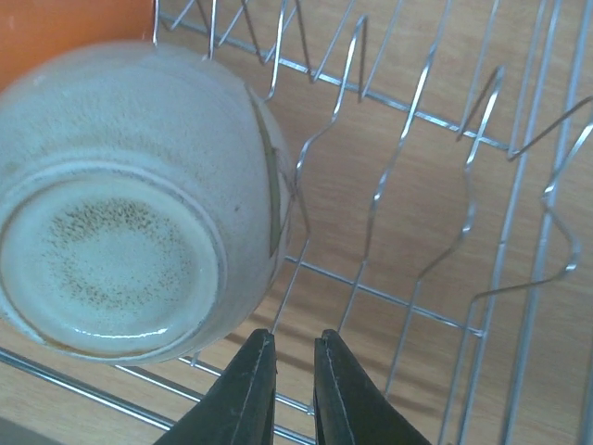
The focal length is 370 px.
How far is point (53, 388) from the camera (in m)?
0.18
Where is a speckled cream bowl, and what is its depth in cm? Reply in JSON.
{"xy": [146, 190], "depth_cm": 8.8}
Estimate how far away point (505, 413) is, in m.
0.20
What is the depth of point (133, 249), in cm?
9.6
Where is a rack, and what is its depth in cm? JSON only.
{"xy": [483, 96], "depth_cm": 25.2}
